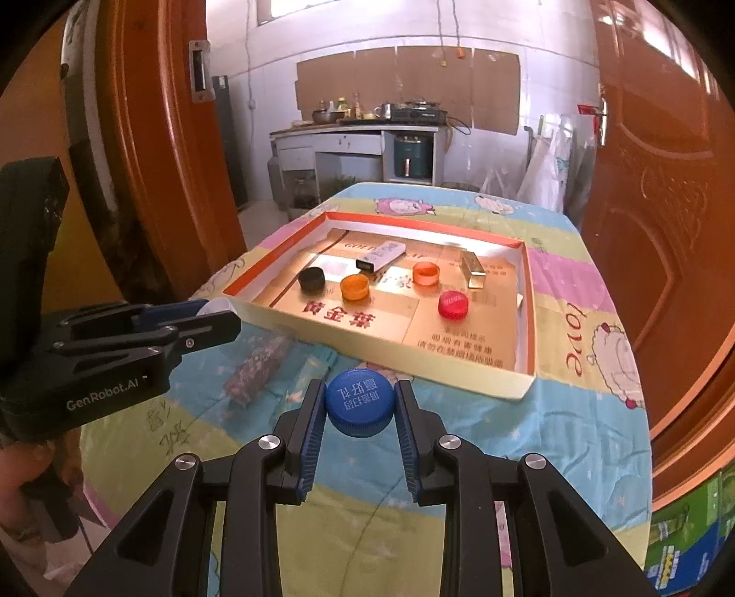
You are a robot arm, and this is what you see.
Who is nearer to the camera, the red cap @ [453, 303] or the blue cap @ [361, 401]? blue cap
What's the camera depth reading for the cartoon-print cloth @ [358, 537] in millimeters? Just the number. 129
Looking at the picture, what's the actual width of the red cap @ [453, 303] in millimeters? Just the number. 29
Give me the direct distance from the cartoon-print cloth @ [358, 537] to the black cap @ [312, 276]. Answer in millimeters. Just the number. 255
